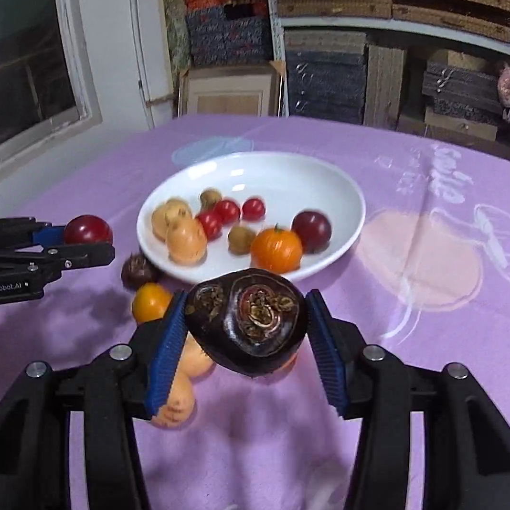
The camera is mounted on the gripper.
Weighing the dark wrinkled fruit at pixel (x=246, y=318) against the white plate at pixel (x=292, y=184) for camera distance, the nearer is the dark wrinkled fruit.
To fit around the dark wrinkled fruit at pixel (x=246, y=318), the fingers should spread 1.8 in.
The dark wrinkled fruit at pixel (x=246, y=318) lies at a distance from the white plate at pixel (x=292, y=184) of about 12.2 in.
